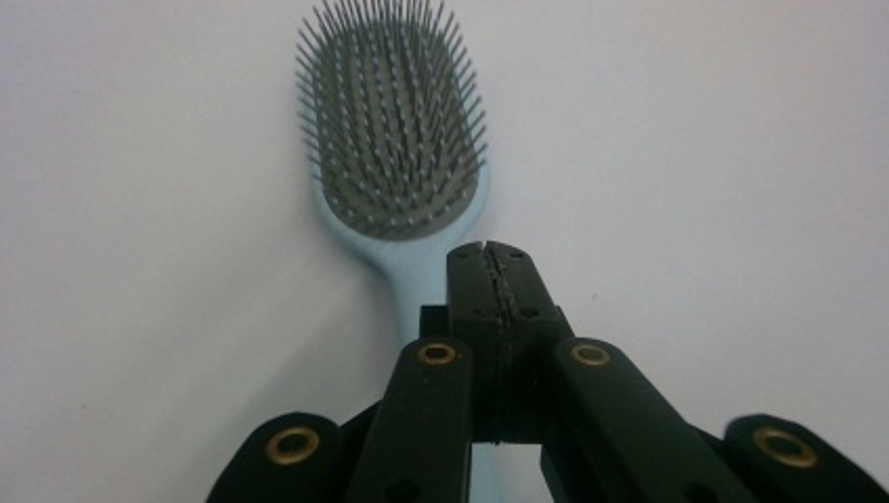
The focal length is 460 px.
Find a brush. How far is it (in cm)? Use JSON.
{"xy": [393, 128], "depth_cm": 18.4}
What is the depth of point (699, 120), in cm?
21.3
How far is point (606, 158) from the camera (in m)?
0.206
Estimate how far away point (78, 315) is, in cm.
18.2
